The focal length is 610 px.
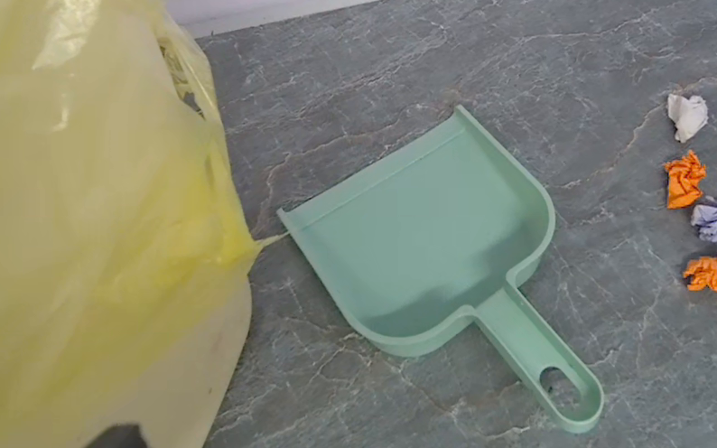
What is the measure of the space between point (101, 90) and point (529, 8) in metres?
0.398

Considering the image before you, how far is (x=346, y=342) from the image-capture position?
370 millimetres

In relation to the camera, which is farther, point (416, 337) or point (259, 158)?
point (259, 158)

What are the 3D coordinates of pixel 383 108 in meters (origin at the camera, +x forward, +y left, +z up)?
(0.442, -0.020, 0.080)

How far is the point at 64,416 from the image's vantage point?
205 mm

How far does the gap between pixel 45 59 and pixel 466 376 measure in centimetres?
27.3

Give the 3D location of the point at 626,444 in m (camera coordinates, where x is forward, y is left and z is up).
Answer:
(0.329, -0.143, -0.107)

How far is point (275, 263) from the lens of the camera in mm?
397

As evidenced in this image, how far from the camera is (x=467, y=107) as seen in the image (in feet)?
1.427

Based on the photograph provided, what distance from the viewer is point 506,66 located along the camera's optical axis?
1.472ft

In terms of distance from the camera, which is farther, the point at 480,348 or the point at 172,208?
the point at 480,348

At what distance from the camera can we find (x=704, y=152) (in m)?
0.400

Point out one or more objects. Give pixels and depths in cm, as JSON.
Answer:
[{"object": "mint-green dustpan", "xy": [432, 238], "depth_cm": 39.2}]

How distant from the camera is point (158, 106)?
0.190 meters

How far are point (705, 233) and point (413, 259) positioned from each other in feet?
0.606

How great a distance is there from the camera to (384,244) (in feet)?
1.291

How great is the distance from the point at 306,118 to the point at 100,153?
281 mm

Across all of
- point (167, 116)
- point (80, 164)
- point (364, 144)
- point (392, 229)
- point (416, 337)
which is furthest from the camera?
point (364, 144)
